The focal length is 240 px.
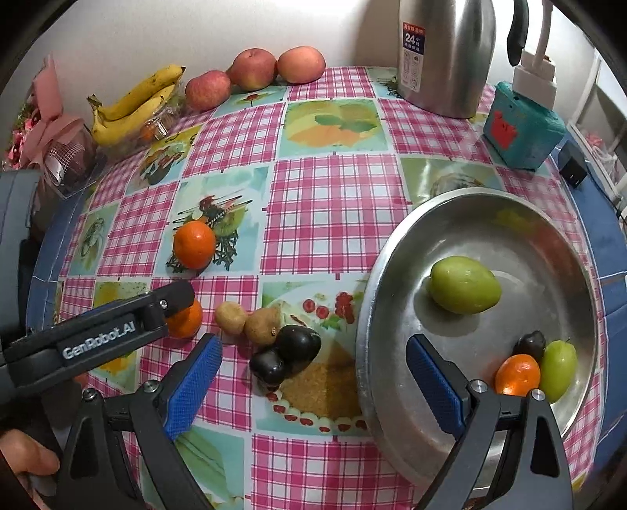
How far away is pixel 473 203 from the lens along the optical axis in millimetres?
153

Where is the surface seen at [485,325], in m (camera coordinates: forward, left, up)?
(0.146, -0.132, -0.043)

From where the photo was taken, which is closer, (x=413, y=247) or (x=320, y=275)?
(x=413, y=247)

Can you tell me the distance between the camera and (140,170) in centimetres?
27.6

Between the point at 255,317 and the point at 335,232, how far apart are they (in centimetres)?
9.1

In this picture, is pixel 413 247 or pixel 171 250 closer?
pixel 413 247

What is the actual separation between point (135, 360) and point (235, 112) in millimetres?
339

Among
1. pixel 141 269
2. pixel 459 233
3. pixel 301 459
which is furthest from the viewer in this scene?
pixel 141 269

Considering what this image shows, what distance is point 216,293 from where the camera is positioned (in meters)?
0.187

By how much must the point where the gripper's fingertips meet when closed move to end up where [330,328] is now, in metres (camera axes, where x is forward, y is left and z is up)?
(0.036, -0.011, -0.005)

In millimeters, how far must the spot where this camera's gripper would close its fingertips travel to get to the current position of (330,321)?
39

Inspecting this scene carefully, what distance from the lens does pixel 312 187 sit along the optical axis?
8.19 inches

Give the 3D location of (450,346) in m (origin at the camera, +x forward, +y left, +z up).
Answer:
(0.146, -0.099, -0.055)

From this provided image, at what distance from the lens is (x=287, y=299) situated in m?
0.177

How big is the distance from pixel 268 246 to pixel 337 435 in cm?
15.5

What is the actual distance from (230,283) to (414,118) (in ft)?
0.898

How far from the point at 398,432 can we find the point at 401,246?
0.119 metres

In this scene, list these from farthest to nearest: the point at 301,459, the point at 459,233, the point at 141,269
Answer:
the point at 141,269 > the point at 459,233 > the point at 301,459

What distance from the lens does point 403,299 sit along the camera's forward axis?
0.521 ft

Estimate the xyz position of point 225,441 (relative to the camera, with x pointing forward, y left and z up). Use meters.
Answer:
(0.142, 0.067, -0.133)

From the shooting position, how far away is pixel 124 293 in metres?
0.204

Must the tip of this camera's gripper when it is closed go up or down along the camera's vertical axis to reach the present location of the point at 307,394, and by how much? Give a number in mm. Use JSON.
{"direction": "down", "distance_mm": 50}

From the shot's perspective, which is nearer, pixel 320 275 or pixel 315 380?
pixel 315 380

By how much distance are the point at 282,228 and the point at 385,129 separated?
0.530 feet

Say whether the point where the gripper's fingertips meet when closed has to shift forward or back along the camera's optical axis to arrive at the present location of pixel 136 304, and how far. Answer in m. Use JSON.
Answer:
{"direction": "back", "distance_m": 0.039}

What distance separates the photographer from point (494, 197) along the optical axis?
147 mm

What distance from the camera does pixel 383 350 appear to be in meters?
0.140
